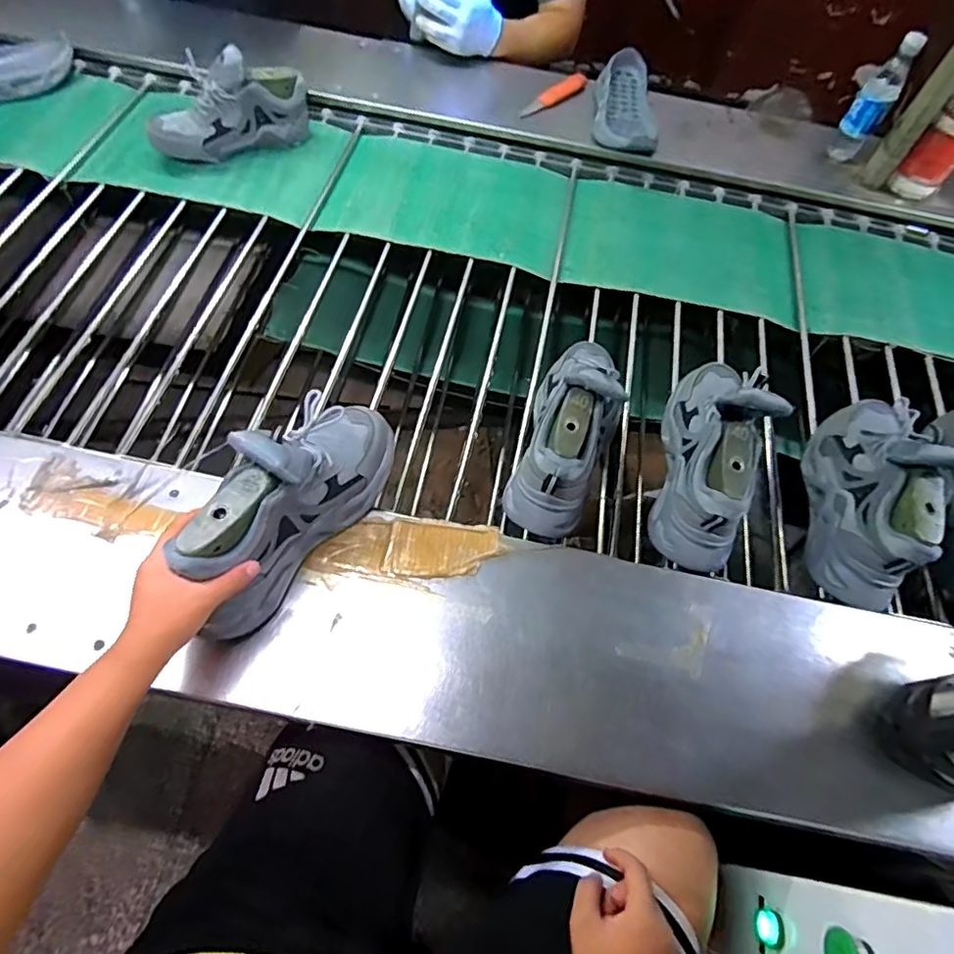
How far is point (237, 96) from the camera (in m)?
0.930
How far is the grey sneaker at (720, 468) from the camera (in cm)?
70.7
